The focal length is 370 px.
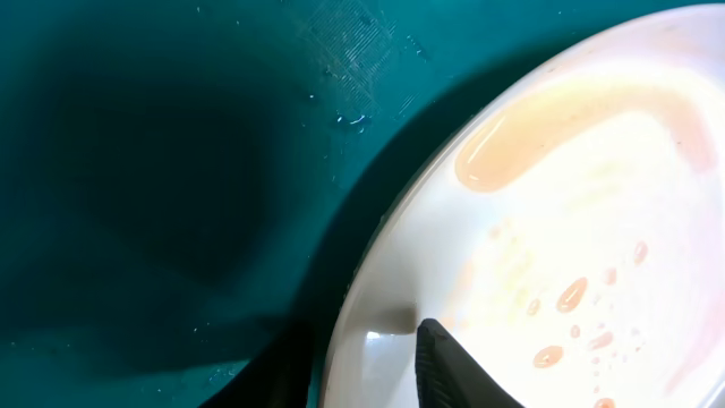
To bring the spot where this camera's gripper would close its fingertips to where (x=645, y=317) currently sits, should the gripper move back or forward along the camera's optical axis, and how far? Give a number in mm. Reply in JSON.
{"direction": "forward", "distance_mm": 29}

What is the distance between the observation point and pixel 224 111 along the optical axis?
0.08m

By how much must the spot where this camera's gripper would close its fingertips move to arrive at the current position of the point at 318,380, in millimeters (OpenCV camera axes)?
(-11, 12, 1)

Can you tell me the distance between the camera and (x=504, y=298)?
103mm

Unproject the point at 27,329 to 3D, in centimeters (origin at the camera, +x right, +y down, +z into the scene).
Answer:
(-7.2, 2.7, 7.8)

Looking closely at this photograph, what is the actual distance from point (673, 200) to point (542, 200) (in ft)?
0.17

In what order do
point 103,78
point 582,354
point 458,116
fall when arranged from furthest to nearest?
point 582,354 → point 458,116 → point 103,78

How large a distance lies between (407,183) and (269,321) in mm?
49

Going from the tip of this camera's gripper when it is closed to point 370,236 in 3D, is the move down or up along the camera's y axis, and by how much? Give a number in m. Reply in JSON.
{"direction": "up", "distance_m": 0.026}

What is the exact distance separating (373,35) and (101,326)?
89 millimetres

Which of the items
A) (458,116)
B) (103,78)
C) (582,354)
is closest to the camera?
(103,78)

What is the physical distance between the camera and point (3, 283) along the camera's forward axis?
0.07 metres

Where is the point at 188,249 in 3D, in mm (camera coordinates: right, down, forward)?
(-40, 10, 83)

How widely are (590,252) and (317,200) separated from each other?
0.08 metres

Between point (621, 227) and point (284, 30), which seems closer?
point (284, 30)

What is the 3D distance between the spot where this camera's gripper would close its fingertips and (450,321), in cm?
2.4

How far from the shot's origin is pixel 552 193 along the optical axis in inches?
3.88

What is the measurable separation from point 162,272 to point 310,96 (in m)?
0.05

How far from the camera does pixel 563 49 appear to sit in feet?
0.30

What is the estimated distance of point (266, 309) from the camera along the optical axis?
9.2 centimetres

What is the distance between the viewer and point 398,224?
0.09 m

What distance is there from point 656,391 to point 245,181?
0.556 feet

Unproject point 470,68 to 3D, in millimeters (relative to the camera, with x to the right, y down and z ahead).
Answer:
(26, -33, 89)

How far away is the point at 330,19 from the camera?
0.256 feet

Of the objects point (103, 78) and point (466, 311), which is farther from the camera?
point (466, 311)

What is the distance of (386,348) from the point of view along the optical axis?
9.6cm

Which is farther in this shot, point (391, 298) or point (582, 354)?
point (582, 354)
